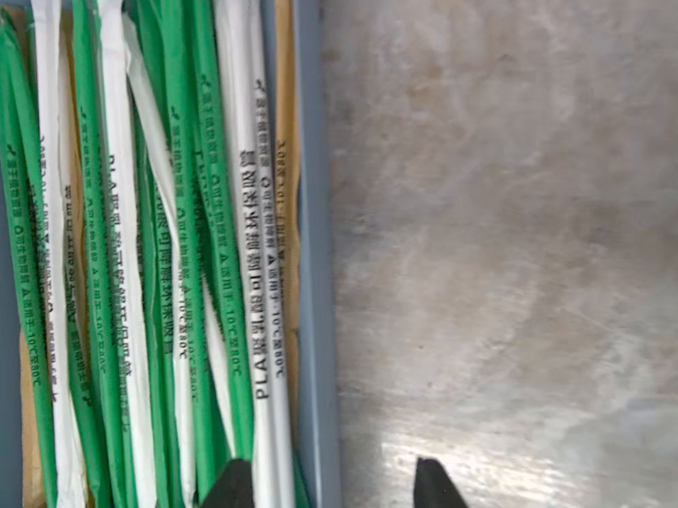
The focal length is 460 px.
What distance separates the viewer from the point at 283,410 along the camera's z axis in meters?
0.186

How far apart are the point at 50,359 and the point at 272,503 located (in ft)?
0.444

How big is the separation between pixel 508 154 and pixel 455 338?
0.068 metres

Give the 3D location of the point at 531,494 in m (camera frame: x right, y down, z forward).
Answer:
(0.072, 0.083, 0.176)

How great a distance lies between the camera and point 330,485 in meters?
0.177

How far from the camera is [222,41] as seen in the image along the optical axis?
184 mm

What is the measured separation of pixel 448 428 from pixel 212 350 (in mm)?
99

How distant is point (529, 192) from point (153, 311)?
0.162 metres

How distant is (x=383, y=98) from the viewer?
18.0cm

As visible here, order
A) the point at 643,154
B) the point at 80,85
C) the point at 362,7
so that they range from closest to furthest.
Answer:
1. the point at 643,154
2. the point at 362,7
3. the point at 80,85

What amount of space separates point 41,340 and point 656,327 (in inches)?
10.63

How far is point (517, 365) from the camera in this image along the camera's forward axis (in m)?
0.173

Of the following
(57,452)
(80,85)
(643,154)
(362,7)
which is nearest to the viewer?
(643,154)

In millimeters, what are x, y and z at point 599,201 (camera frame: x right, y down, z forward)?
(91, -17, 159)

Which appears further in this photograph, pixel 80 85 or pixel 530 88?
pixel 80 85

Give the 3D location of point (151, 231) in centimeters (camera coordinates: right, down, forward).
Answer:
(-8.3, -1.0, 20.4)

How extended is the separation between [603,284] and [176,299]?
170 millimetres

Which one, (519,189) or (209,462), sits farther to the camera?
(209,462)

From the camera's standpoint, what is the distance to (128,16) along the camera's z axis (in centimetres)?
19.6

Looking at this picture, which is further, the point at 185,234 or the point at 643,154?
the point at 185,234

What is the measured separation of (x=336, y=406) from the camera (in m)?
0.193

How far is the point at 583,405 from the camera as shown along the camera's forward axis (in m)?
0.167

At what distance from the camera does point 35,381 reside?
23.2 centimetres
